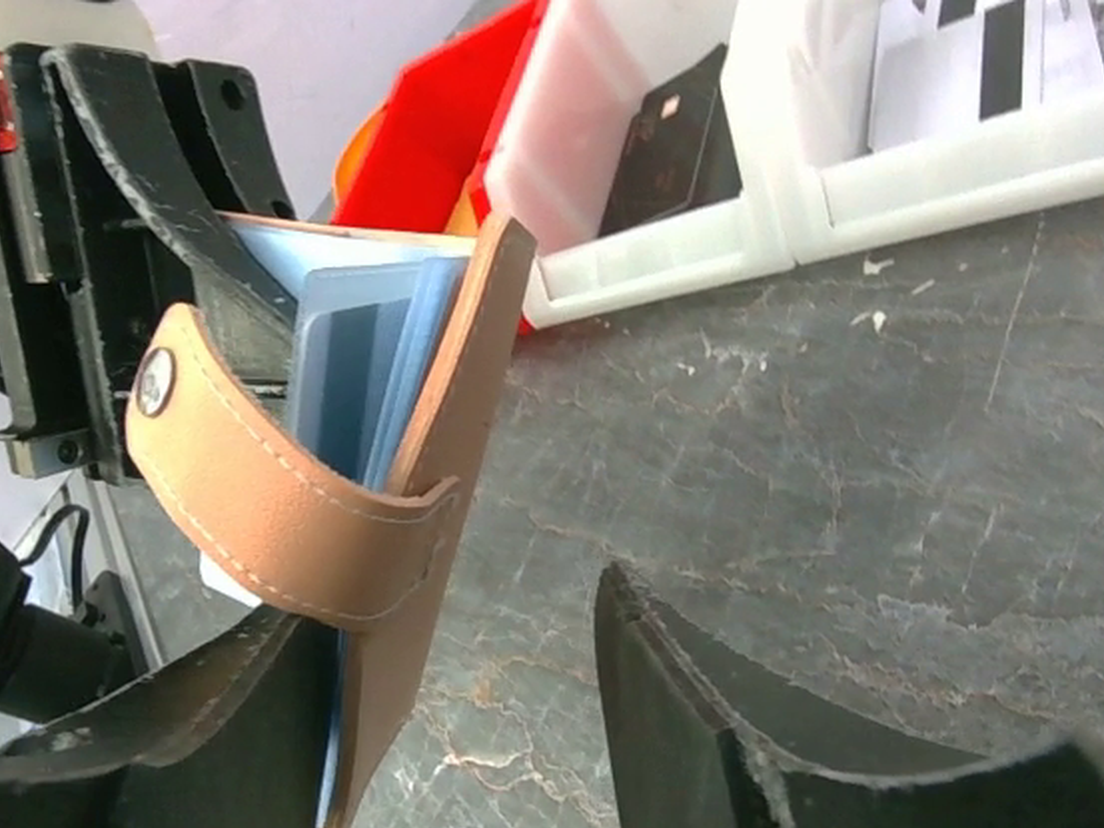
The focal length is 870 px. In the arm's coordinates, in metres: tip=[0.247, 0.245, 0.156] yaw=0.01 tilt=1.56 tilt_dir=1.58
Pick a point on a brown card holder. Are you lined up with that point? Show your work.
Brown card holder: at (340, 549)
Where the gripper would land, going straight down: (465, 578)
Offset right in the image ≈ 0.012 m (as if seen from straight overhead; perspective puts the point's pixel left of the landing spot)
Offset up in the image ≈ -0.020 m (as if seen from straight overhead; perspective puts the point's pixel above the landing spot)
Image right, in the arm's axes = (cos(yaw), sin(yaw)) = (cos(0.01), sin(0.01)) = (1.000, 0.010)
Image up, in the arm's axes = (-sin(yaw), cos(yaw)) = (-0.010, 1.000)
Move = offset right × image right + offset up × image up = 0.012 × (1.000, 0.010) + (-0.020) × (-0.010, 1.000) = (0.012, -0.020) m
Goal = tip + move = (0.247, 0.245) + (0.012, -0.020) = (0.259, 0.225) m
Distance to move = √(0.012² + (-0.020)²) = 0.023 m
Lined up (within 0.02 m)? 0.023 ≥ 0.02, so no
